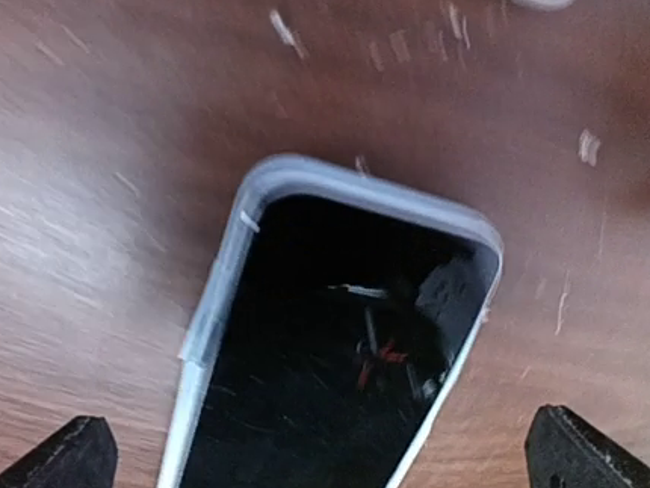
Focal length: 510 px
| the pale blue case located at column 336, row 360 offset left or right of the gripper (mm; positive means right) | 5 |
| estimated depth of the pale blue case (mm) | 139 |
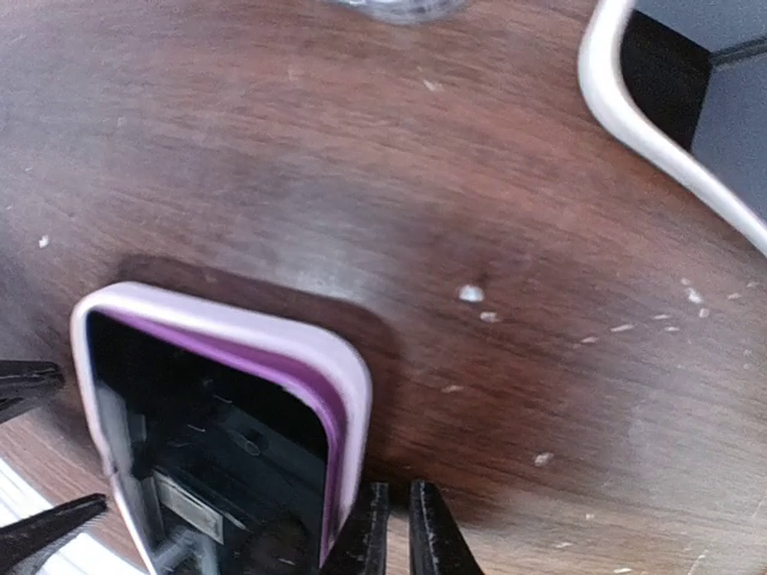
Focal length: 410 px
| the lilac case located at column 342, row 395 offset left or right of the gripper (mm; positive means right) | -11 |
| estimated depth of the lilac case located at column 342, row 395 (mm) | 77 |
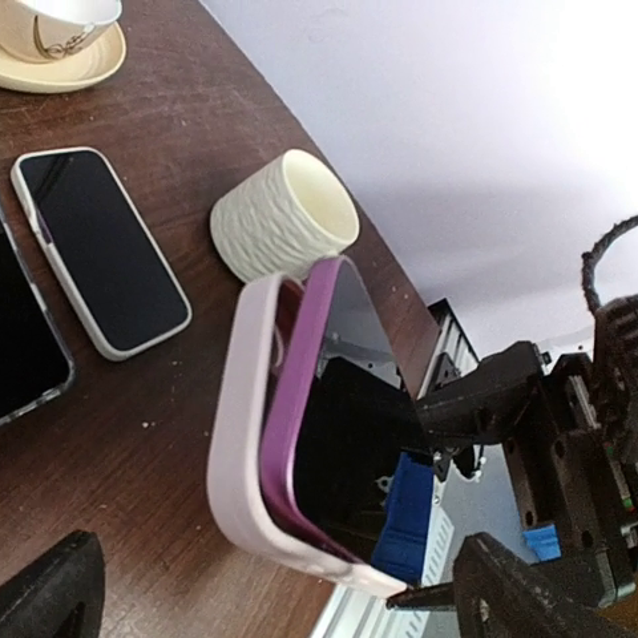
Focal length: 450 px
| the raised phone case located at column 239, row 412 offset left or right of the gripper (mm; use signs: + is right) | -8 |
| estimated depth of the raised phone case located at column 239, row 412 (mm) | 85 |
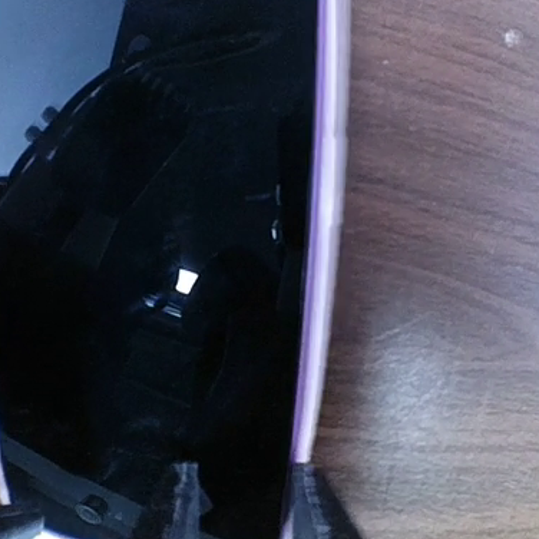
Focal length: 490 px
| the black-screened phone located at column 145, row 220 offset left or right of the gripper (mm; use signs: + is right) | -20 |
| estimated depth of the black-screened phone located at column 145, row 220 (mm) | 89 |
